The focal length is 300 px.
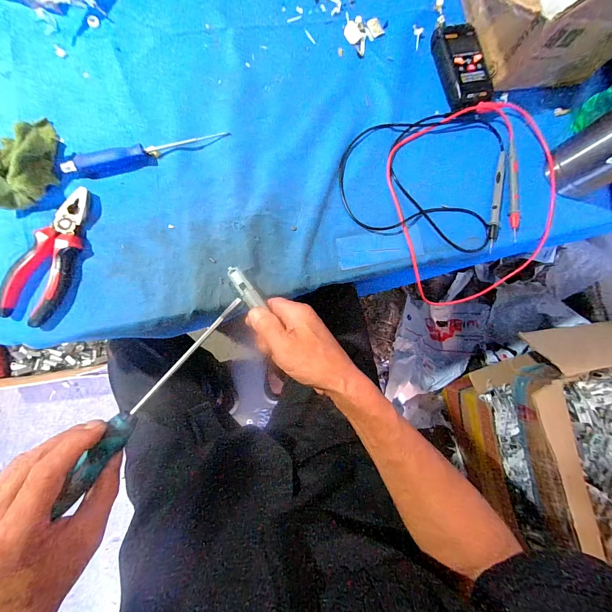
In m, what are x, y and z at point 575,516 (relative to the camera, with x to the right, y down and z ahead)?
(0.456, 0.356, 0.501)

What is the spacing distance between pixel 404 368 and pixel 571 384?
0.393 metres

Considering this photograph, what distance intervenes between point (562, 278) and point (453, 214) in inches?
24.66

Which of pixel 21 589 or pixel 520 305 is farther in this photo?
pixel 520 305

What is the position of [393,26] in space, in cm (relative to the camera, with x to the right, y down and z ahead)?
(12.4, -39.6, 41.9)

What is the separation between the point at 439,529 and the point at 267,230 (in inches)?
14.27

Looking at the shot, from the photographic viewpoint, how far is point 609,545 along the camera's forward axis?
0.682 m

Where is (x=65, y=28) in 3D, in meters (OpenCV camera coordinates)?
(-0.302, -0.349, 0.372)

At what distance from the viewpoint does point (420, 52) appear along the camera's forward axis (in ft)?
1.382

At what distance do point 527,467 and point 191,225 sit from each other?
933 mm

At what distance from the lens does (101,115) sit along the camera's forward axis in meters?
0.366

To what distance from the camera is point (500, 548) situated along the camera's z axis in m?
0.261

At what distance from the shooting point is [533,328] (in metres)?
0.879

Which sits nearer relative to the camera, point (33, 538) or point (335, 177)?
point (33, 538)

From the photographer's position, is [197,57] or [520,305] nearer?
[197,57]

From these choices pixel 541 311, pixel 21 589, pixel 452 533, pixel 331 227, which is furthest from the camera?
pixel 541 311

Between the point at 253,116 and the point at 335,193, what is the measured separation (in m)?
0.144

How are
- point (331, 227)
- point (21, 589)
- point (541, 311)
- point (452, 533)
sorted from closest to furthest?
point (21, 589)
point (452, 533)
point (331, 227)
point (541, 311)

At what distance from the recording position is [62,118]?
1.171 feet

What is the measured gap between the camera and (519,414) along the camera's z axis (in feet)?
2.443

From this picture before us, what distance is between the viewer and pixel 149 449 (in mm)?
439

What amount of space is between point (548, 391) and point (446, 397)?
0.439 m

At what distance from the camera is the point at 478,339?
95.7 cm
